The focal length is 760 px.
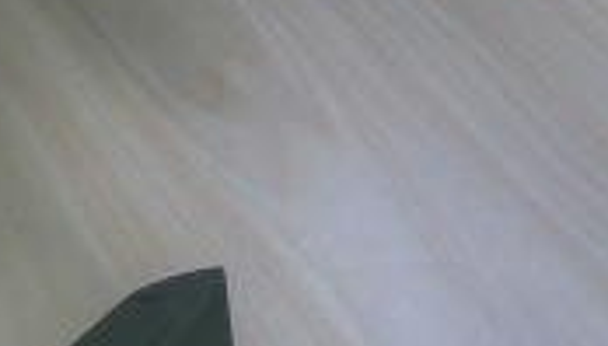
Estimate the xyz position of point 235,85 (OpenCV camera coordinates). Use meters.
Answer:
(-0.020, -0.027, 0.251)

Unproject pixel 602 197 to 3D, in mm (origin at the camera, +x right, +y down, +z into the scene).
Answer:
(81, 6, 199)

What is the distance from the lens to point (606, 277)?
18.4 cm

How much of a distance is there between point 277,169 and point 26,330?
0.078 m

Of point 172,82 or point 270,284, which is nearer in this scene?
point 270,284

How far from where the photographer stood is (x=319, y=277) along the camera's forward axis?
0.665 feet

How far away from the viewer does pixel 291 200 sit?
0.721 feet

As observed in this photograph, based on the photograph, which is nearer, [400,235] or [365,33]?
[400,235]

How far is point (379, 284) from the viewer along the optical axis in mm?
197

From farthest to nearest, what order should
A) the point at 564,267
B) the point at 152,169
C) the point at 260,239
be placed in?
1. the point at 152,169
2. the point at 260,239
3. the point at 564,267

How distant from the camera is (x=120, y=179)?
0.237 m

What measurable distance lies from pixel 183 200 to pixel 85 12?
0.094 metres

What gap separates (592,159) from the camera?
20.7 centimetres

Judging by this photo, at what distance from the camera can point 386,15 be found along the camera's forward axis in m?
0.258

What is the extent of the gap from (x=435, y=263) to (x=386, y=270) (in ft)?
0.043

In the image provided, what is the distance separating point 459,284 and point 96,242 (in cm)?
10.2

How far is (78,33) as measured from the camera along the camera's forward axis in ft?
0.923

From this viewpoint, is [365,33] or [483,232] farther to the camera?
[365,33]

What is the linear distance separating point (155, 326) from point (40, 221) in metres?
0.159

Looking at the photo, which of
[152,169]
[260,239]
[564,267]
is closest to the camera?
[564,267]

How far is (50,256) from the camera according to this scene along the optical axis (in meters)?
0.226

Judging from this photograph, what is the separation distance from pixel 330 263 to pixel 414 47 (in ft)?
0.270

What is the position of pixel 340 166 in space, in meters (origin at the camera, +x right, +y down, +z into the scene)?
(0.011, -0.002, 0.224)
